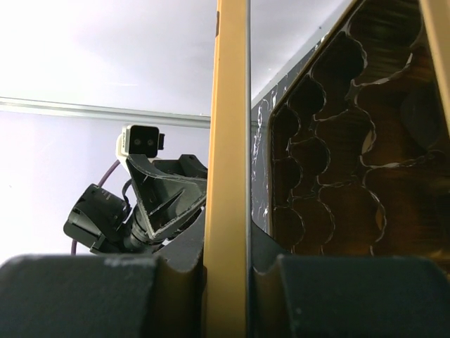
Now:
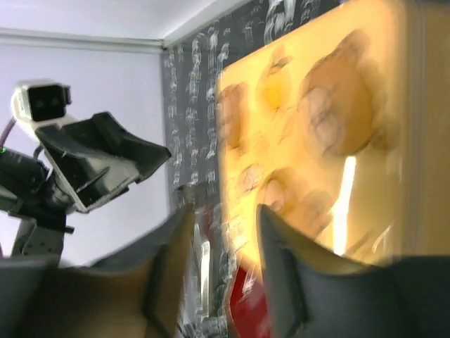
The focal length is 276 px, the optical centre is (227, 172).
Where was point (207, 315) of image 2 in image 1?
out of view
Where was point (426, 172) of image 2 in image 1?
out of view
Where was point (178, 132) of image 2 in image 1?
hidden
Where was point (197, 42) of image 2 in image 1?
[260, 109]
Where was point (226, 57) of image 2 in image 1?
hidden
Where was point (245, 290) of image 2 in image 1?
out of view
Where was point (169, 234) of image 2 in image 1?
on the gripper
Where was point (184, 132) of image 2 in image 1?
hidden
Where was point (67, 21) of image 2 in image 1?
[158, 98]
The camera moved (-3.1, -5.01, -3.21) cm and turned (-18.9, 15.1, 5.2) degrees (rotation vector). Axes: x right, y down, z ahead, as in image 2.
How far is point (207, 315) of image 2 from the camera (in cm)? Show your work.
In image 1: out of view, so can't triangulate
Estimated depth ≈ 61.0 cm
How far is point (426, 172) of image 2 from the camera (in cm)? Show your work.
In image 1: out of view, so can't triangulate
Estimated depth ≈ 12.2 cm
